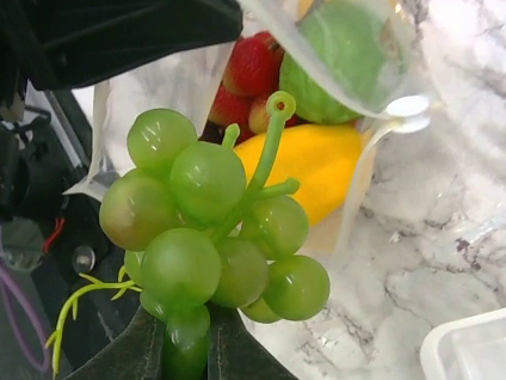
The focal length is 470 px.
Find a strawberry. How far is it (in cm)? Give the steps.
Pixel: (251, 75)
Edge pixels: (247, 96), (259, 34)
Span in the image = sqrt((259 - 247)^2 + (96 - 34)^2) = 63 px
Real span: about 4.4 cm
Depth = focal length * real span / span in the image = 470 * 4.4 / 63 = 32.8 cm
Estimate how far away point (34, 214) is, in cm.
48.2
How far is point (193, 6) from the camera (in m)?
0.175
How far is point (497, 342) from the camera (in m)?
0.314
